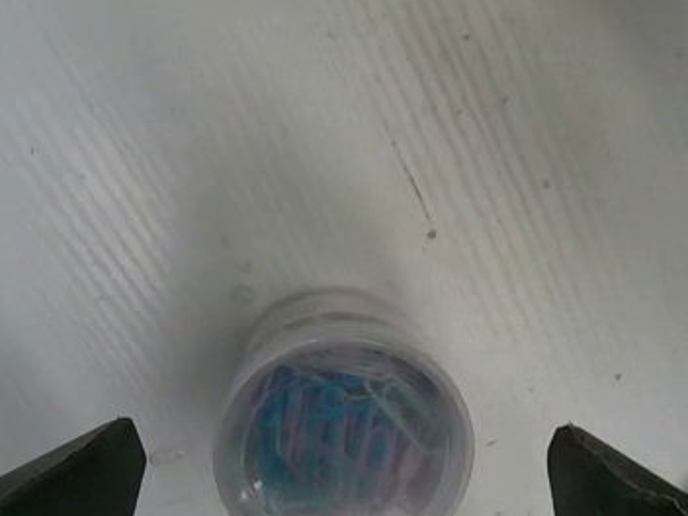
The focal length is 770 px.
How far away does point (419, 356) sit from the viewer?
175 millimetres

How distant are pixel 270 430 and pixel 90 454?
6.2 cm

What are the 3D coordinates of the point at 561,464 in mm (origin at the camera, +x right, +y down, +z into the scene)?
(40, 38, 136)

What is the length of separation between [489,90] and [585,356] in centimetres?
8.2

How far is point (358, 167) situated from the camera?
0.699 ft

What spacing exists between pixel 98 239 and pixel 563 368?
0.454ft

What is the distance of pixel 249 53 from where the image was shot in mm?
207

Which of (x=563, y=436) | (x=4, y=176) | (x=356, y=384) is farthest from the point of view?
(x=4, y=176)

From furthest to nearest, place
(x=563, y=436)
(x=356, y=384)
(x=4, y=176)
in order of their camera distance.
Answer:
(x=4, y=176) > (x=356, y=384) > (x=563, y=436)

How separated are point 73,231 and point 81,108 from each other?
3.2cm

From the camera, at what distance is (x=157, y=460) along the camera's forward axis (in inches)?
8.80

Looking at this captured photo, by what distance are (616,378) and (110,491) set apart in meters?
0.157

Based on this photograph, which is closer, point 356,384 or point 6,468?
point 356,384

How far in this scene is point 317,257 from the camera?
216mm

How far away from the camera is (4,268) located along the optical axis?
0.697ft

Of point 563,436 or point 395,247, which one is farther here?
point 395,247

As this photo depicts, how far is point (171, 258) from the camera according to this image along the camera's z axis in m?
0.214

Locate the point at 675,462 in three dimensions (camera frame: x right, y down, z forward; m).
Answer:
(0.105, 0.065, 0.233)

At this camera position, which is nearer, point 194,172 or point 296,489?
point 296,489

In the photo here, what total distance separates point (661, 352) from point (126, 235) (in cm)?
16.0

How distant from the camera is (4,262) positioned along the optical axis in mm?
212

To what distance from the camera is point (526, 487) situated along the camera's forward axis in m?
0.231

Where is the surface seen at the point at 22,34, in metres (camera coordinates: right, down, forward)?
(-0.081, -0.056, 0.203)
